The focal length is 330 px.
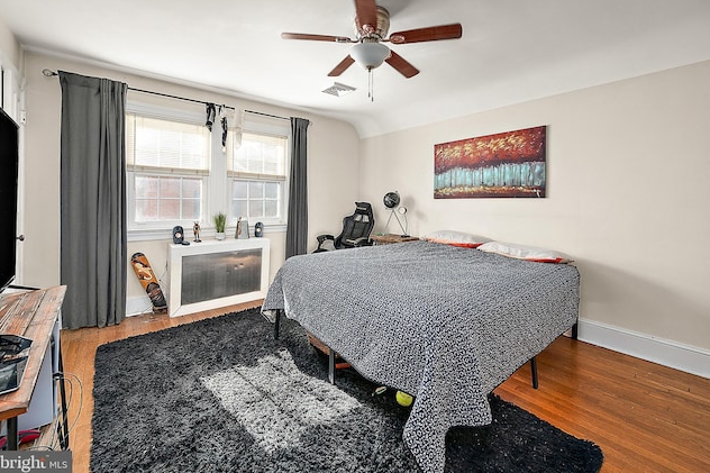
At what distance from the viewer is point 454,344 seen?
4.72 ft

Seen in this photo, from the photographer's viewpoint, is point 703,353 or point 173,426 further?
point 703,353

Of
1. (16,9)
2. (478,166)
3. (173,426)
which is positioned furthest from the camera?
(478,166)

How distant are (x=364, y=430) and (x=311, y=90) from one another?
11.2 feet

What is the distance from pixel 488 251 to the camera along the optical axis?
337 cm

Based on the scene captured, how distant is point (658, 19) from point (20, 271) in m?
5.22

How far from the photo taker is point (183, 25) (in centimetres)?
242

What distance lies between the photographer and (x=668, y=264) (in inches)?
104

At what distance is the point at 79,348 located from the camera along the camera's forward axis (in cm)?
268

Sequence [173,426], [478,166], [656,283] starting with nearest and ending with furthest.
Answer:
[173,426] < [656,283] < [478,166]

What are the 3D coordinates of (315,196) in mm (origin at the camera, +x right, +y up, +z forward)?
(-587, 595, 4904)

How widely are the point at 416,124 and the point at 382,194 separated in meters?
1.12

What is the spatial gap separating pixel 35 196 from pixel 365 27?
3170mm

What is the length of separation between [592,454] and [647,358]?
1628 mm

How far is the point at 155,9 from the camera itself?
7.31 ft

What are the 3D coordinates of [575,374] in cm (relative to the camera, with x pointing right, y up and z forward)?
(163, -102, 246)

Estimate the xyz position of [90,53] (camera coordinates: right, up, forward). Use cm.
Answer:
(-231, 160, 290)

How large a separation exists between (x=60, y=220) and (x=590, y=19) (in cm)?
455

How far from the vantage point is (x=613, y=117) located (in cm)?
289

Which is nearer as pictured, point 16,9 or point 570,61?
point 16,9

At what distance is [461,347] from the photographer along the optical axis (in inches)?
56.7

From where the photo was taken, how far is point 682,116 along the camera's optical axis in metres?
2.56

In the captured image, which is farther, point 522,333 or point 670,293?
point 670,293
